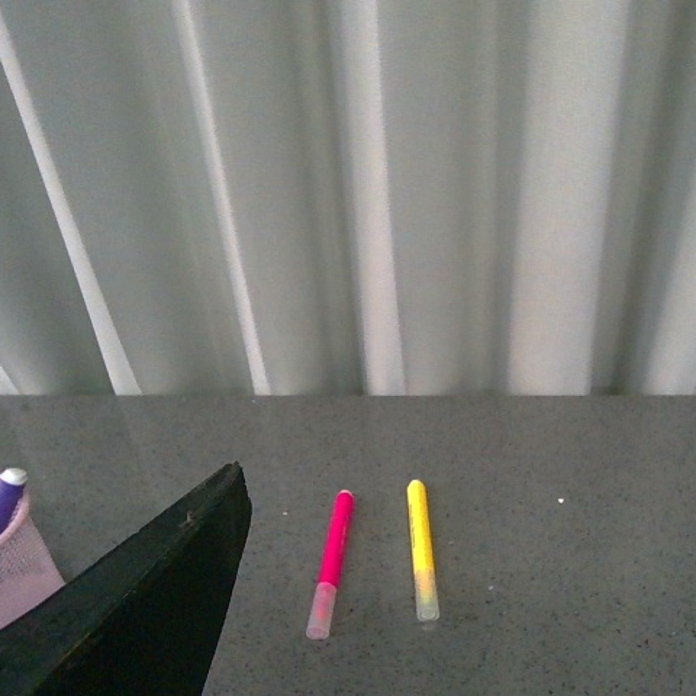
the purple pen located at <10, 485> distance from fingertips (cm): 36.9
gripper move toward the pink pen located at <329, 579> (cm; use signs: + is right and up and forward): [-8.1, -28.2, 20.6]
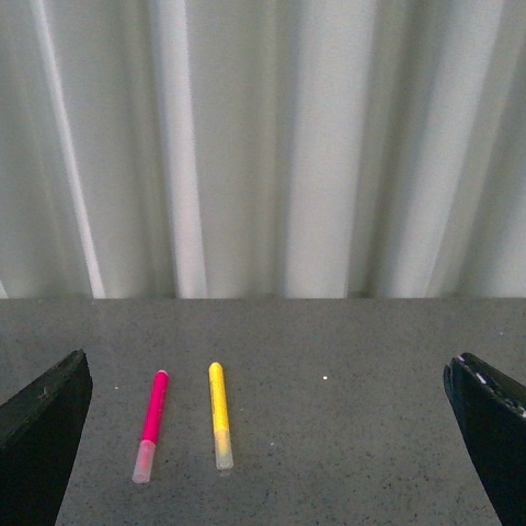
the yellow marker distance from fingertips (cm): 36.9
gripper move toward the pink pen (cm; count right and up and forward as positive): [-8.2, -28.2, 21.4]
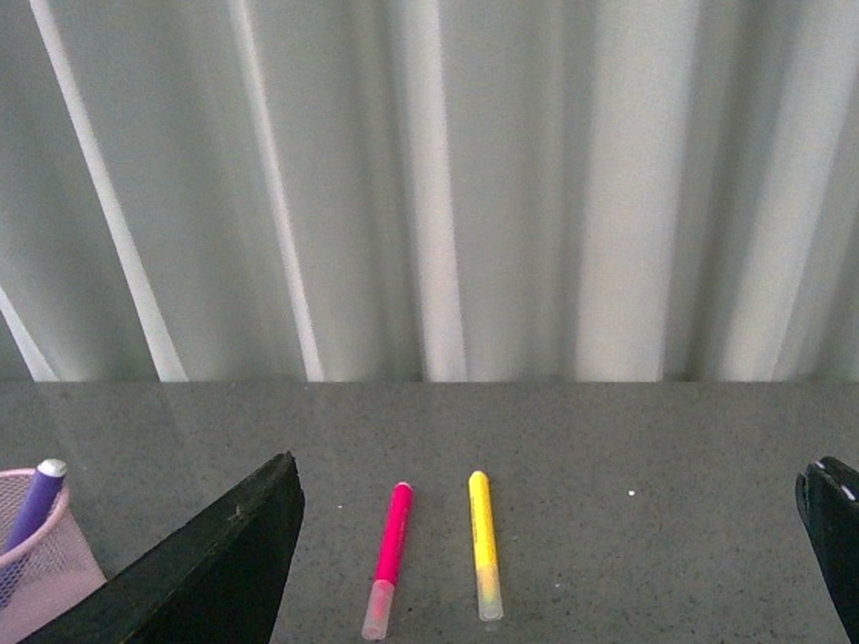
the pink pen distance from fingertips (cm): 36.0
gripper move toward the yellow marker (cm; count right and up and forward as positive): [-1.3, -28.1, 22.3]
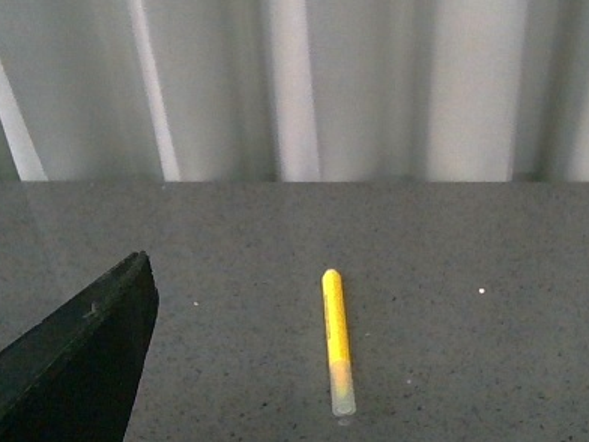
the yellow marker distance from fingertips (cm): 37.6
